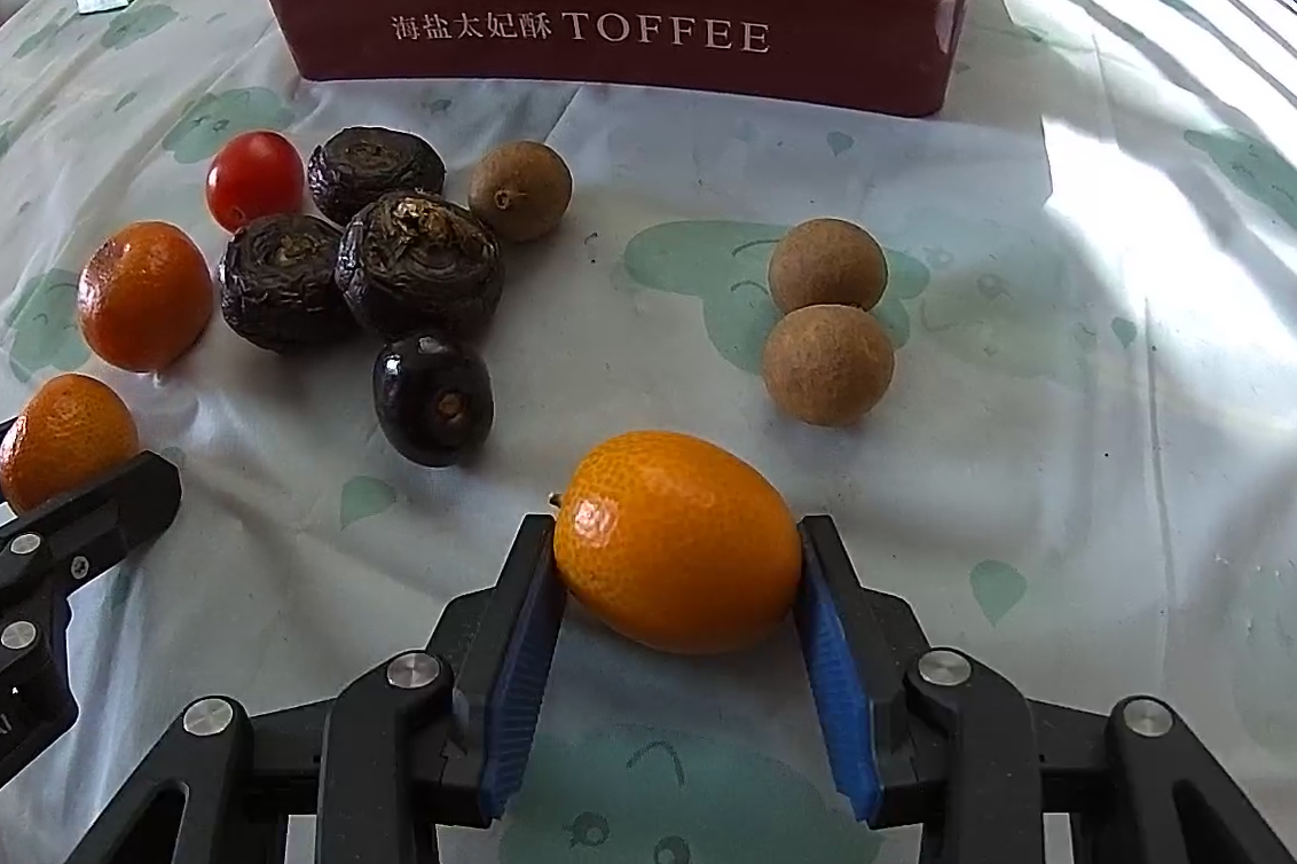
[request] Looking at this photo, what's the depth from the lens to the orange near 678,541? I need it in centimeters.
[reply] 9.8
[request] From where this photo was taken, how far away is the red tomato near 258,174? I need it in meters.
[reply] 0.164
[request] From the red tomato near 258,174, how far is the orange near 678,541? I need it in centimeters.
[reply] 15.3
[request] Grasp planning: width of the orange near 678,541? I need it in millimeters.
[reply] 39
